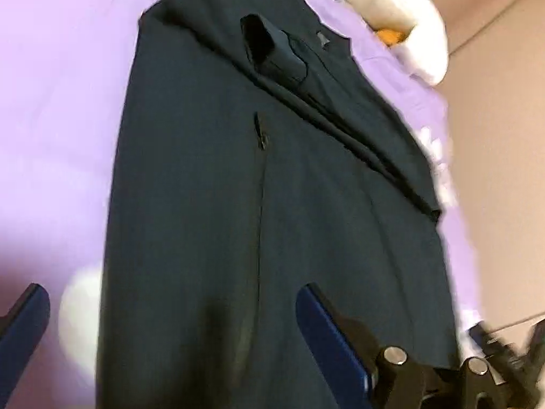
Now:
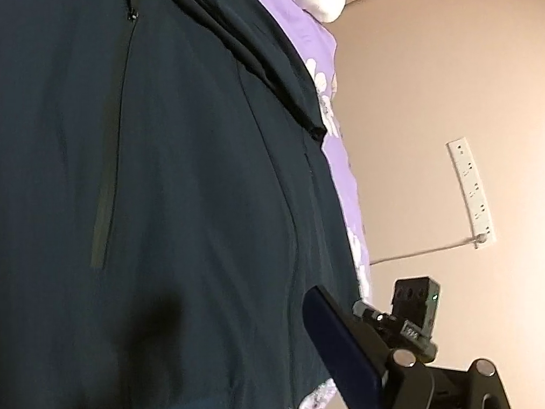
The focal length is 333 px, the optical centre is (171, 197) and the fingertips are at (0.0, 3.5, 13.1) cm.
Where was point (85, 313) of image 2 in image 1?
out of view
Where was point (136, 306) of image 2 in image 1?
out of view
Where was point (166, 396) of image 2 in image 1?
out of view
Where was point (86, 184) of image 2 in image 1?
[232, 318]
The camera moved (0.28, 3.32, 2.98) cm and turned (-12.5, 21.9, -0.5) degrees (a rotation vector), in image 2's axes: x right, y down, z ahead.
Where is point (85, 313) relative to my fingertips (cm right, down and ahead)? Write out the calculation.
Match in image 1: out of view, so can't triangulate
Estimated depth: about 12.8 cm
Right of the camera: about -3.5 cm
Down from the camera: about 4.8 cm
From the fingertips = (right, down, depth) - fingertips = (-3.5, 4.8, 12.8) - (0.0, 3.5, 13.1) = (-3.5, 1.3, -0.3) cm
Between the fingers? maybe
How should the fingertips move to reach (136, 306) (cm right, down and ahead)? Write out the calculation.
Match in image 1: out of view, so can't triangulate
Estimated depth: about 15.0 cm
Right of the camera: about -1.6 cm
Down from the camera: about 5.1 cm
From the fingertips = (right, down, depth) - fingertips = (-1.6, 5.1, 15.0) - (0.0, 3.5, 13.1) = (-1.6, 1.6, 1.9) cm
Between the fingers? no
